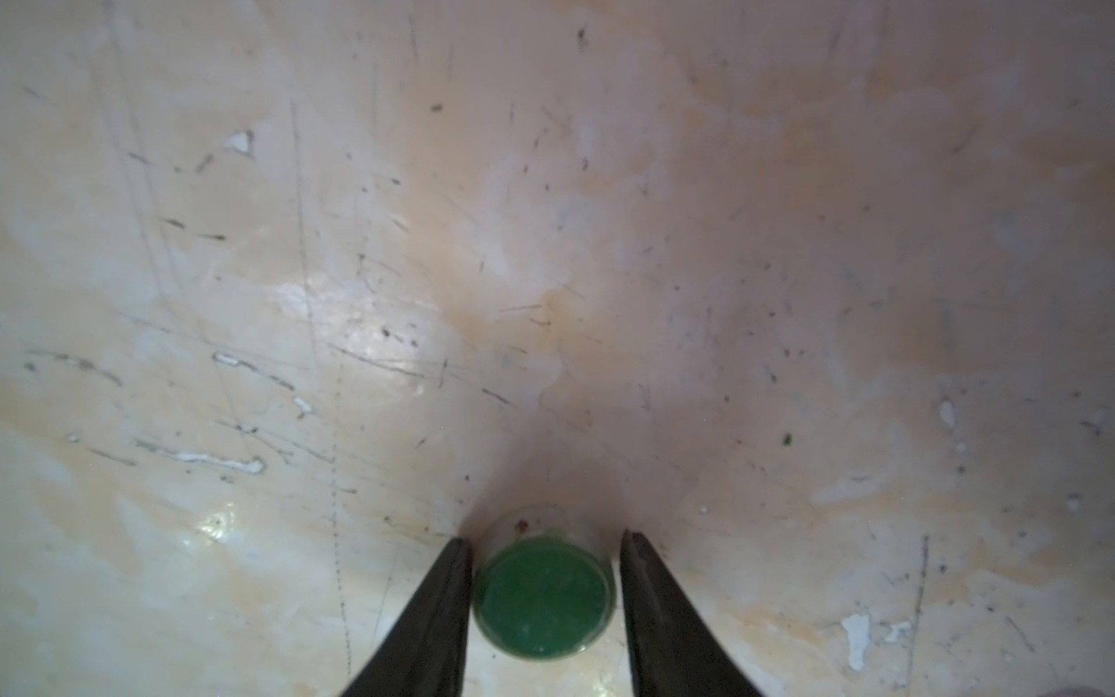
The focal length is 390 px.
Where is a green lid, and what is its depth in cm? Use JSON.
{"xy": [543, 599], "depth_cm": 8.5}
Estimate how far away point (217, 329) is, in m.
0.080
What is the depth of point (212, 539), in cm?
9.3
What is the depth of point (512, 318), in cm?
8.3
